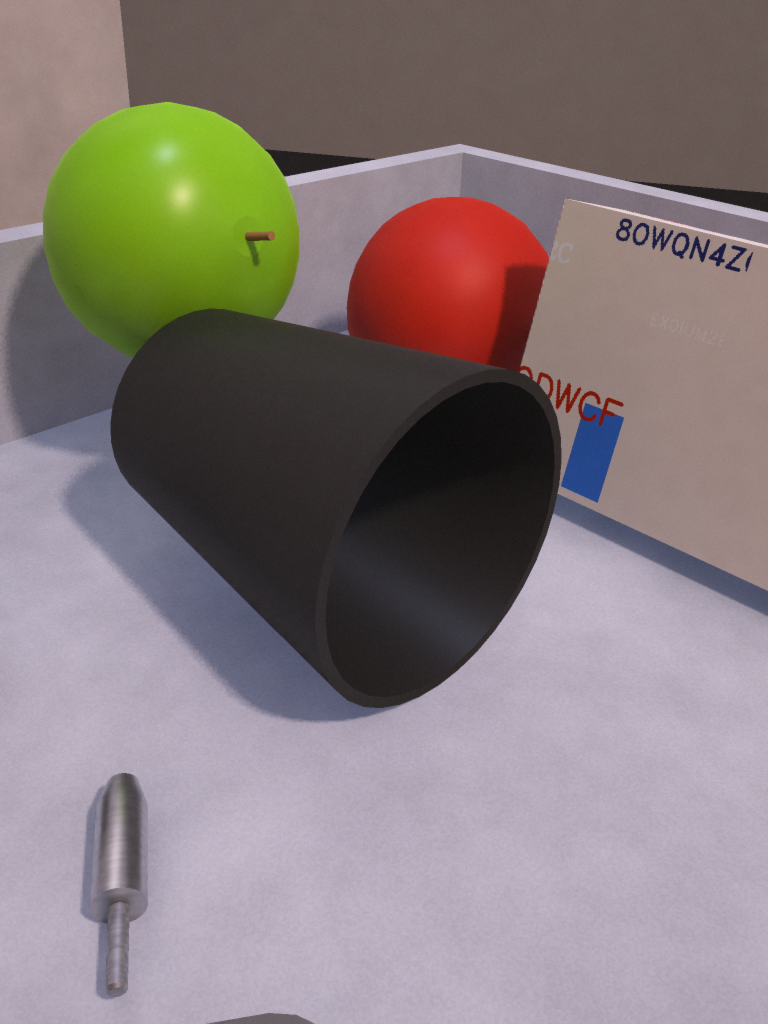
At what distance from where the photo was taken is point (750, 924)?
19.7 cm

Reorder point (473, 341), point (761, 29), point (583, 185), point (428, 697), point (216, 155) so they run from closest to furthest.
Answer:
point (428, 697) → point (216, 155) → point (473, 341) → point (583, 185) → point (761, 29)

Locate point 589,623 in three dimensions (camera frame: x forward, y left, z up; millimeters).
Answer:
(279, -59, -32)

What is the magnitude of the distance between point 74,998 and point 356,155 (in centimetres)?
371.7

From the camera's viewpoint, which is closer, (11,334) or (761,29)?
(11,334)

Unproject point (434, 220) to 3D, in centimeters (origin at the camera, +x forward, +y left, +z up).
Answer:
(34.6, -1.8, 10.3)

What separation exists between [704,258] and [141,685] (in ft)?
0.642

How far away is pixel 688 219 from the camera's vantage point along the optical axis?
407 mm

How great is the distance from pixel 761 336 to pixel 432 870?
0.170 meters

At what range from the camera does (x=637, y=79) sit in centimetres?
327.6

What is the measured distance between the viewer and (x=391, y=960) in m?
0.188

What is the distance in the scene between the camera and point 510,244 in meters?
0.346

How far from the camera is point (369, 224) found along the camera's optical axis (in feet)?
1.474

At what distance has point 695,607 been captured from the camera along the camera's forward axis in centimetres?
28.7

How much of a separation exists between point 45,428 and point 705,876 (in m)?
0.276

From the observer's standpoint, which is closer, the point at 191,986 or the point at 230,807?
the point at 191,986

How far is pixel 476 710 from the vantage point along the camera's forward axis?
247 mm
